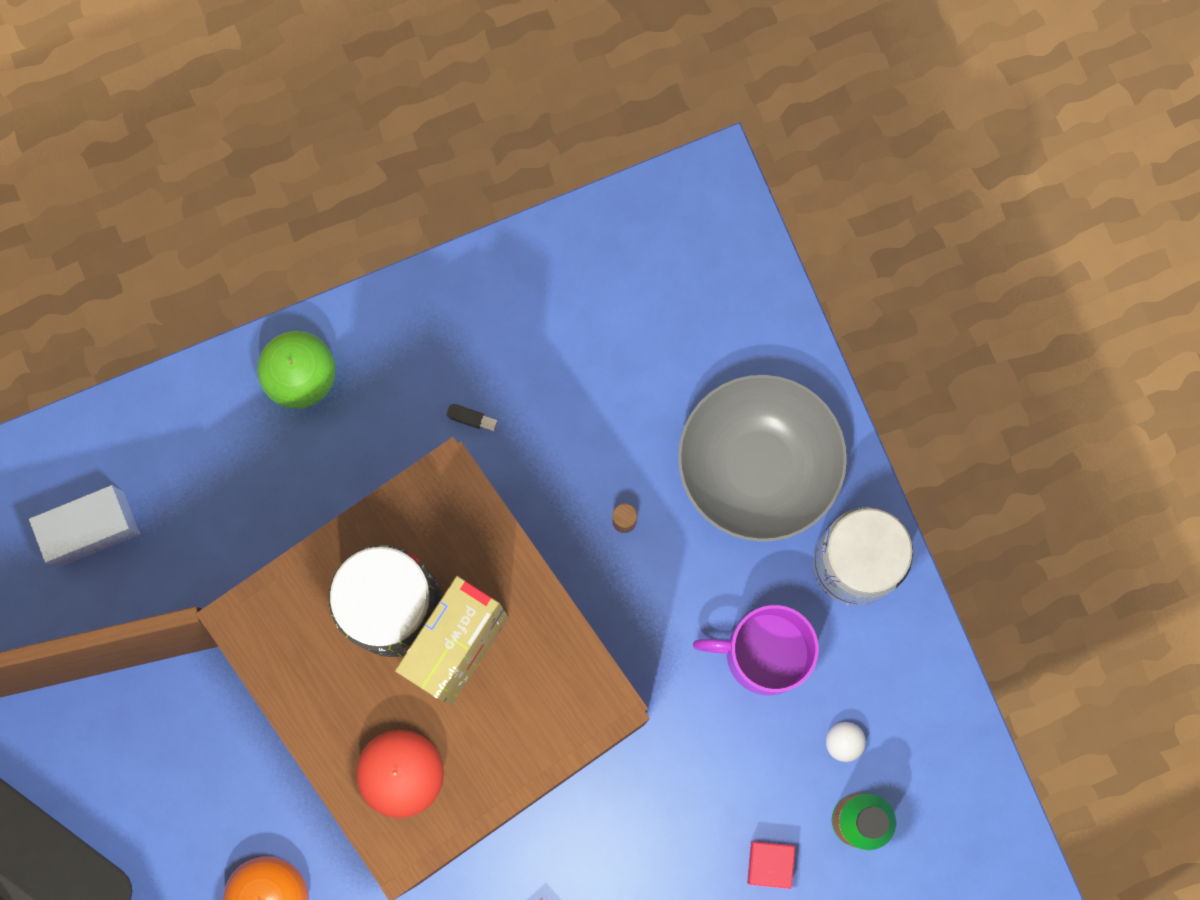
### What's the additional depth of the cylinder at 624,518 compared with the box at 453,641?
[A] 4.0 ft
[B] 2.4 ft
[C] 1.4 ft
[C]

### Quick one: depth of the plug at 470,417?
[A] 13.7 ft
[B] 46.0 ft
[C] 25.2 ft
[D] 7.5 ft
[D]

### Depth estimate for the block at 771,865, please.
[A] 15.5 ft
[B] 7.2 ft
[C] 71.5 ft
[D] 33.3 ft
[B]

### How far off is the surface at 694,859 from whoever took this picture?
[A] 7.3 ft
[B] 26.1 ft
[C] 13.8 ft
[A]

